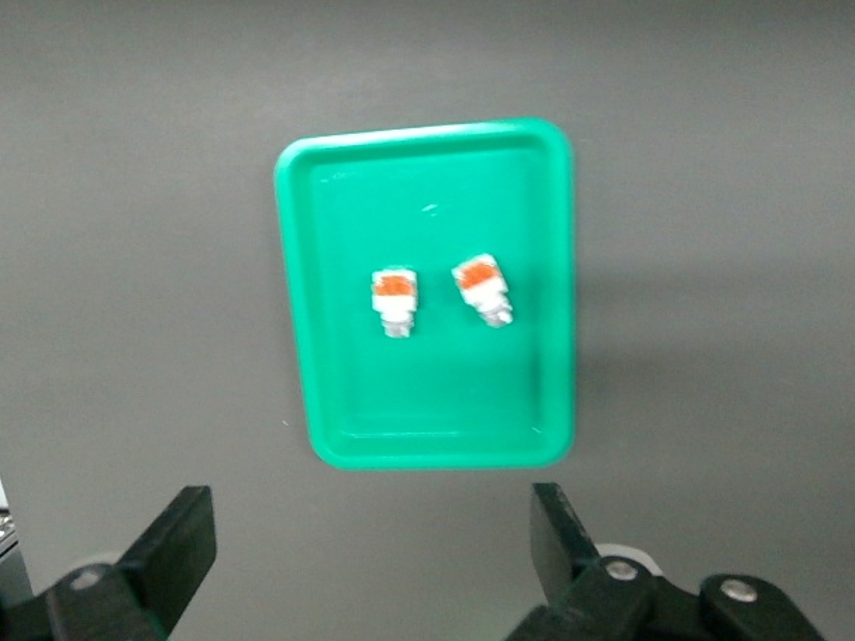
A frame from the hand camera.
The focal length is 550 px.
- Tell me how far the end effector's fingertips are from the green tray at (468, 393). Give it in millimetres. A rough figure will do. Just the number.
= 406
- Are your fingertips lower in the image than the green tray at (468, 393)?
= yes
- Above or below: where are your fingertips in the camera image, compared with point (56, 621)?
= above
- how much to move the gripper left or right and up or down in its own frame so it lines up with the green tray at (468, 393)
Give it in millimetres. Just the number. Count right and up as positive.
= (71, -54)
